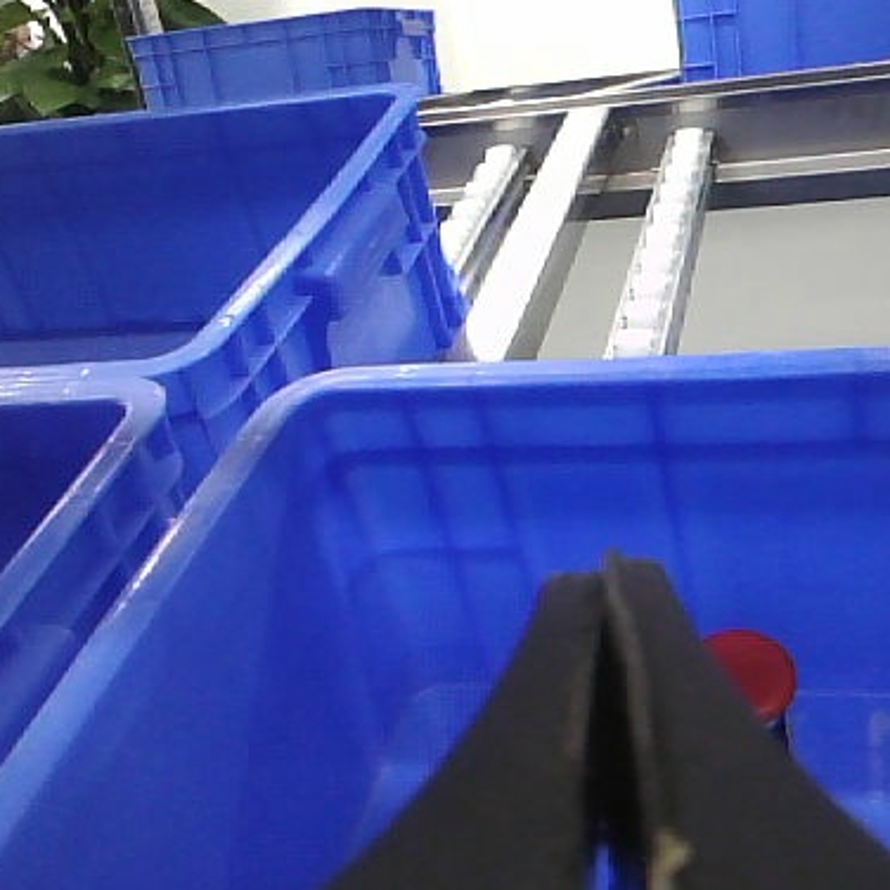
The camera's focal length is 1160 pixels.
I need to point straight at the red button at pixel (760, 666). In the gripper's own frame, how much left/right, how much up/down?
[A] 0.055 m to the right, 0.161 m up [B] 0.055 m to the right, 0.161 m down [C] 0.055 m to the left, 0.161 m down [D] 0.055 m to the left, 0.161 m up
[B]

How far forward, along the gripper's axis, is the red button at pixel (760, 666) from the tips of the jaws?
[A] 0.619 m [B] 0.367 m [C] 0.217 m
[C]

